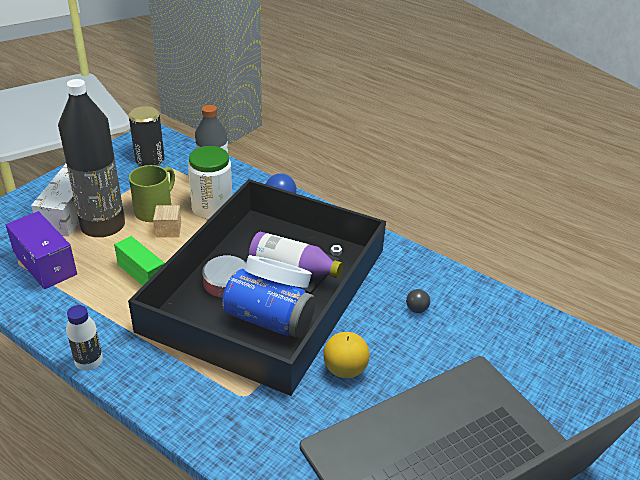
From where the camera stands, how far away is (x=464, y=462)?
1033mm

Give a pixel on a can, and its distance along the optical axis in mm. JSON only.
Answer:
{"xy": [146, 136], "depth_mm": 1558}

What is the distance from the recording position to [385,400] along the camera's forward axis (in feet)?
3.66

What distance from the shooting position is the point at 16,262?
134.8 centimetres

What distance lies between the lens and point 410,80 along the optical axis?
3.63 metres

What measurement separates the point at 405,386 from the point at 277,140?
211.3 cm

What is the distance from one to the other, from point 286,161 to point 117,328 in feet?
6.08

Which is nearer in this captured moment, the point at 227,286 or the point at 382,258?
the point at 227,286

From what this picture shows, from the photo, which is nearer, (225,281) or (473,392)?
(473,392)

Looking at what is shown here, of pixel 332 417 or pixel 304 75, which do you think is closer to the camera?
pixel 332 417

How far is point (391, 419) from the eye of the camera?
3.569 ft

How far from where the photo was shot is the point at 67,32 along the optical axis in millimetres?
3918

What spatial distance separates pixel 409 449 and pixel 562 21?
346.4 centimetres

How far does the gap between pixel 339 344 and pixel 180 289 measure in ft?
1.12

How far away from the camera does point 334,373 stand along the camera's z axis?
3.737 ft

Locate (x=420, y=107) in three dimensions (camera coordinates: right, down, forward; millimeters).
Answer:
(478, -630, 3414)

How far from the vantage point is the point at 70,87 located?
1.24 metres

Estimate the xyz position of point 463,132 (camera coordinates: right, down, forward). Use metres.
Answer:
(0.649, -0.487, 3.247)
